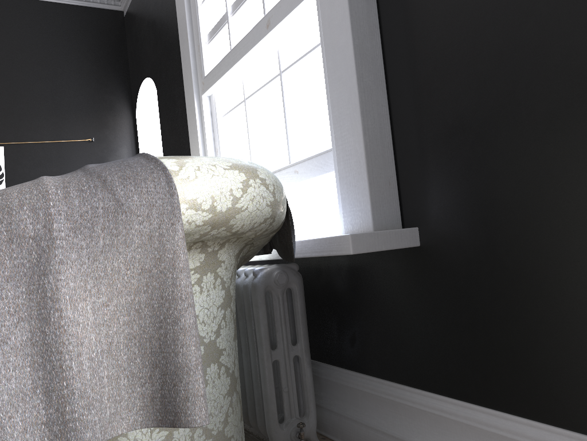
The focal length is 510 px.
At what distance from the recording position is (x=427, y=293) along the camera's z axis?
1.77 meters

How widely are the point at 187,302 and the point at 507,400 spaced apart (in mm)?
1058

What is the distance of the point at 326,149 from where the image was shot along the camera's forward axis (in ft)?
7.20

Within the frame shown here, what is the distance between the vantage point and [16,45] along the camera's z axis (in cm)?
480

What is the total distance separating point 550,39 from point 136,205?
112 cm

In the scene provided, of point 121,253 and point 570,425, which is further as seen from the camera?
point 570,425

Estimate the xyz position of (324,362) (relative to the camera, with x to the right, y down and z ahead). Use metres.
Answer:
(0.15, 0.62, 2.40)

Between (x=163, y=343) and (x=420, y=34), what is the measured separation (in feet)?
4.34

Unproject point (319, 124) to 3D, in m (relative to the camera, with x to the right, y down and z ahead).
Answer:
(0.11, -0.46, 2.22)

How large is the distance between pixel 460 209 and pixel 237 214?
2.62 feet

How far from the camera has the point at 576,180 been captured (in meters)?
1.28

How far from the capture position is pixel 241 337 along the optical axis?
2250 mm

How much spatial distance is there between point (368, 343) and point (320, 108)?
102cm

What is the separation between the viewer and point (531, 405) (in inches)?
57.0

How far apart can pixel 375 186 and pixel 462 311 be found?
52 cm

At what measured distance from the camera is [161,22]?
4.20 metres

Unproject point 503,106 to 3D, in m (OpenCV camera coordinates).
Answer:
(0.60, -0.35, 1.45)

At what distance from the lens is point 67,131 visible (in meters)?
4.96

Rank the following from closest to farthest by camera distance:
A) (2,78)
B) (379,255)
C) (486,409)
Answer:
(486,409) < (379,255) < (2,78)

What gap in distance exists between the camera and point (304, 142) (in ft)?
7.71

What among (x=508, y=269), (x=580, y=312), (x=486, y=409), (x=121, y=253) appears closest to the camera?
(x=121, y=253)

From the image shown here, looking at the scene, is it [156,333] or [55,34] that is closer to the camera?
[156,333]

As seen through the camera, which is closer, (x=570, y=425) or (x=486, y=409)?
(x=570, y=425)
